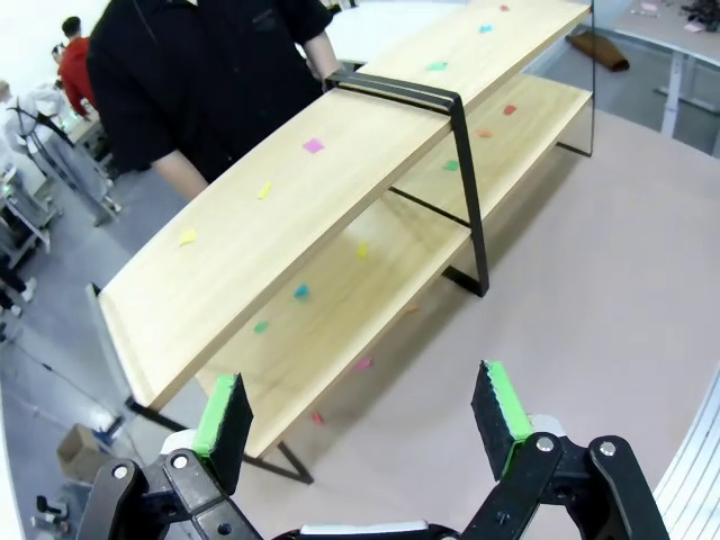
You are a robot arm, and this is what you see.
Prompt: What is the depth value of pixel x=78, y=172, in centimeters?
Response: 284.7 centimeters.

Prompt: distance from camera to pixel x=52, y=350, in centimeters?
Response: 248.8 centimeters.

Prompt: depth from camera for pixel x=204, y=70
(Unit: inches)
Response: 27.1 inches.

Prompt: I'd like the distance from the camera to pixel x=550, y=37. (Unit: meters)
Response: 0.446 meters.

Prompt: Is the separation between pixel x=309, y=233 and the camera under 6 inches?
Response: No.

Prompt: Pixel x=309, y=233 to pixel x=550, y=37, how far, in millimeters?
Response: 427 millimeters.

